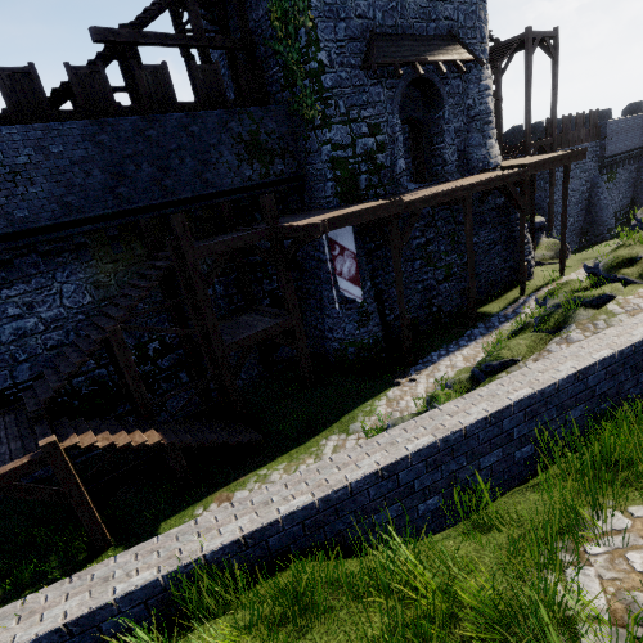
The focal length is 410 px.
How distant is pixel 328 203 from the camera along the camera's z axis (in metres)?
17.0

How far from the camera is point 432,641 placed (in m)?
2.24

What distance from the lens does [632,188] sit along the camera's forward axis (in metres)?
38.5

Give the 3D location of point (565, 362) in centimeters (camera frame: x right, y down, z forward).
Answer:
(326, 56, 542)

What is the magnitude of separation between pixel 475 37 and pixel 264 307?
15162mm

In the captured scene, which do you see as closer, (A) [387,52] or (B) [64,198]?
(B) [64,198]

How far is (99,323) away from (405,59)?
1435cm

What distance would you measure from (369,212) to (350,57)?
6.45m

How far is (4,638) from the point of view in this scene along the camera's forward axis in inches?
122

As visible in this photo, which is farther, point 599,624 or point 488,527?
point 488,527

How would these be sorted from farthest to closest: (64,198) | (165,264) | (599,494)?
(64,198), (165,264), (599,494)

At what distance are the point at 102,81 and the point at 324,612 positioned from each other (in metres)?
16.1

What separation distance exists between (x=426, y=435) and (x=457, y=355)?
11.8m

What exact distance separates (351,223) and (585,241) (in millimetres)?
30498

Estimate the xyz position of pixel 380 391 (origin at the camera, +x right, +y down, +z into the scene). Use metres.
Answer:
(2.04, 2.48, 14.06)

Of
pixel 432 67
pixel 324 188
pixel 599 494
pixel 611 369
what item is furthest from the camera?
pixel 432 67

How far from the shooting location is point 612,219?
34.2m

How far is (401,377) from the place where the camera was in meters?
14.7

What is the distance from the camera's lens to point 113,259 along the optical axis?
14.0 metres

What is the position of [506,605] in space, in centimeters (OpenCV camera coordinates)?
(116, 179, 243)

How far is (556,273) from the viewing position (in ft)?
75.6

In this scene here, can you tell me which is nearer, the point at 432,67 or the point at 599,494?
the point at 599,494

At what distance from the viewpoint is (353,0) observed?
15.4m
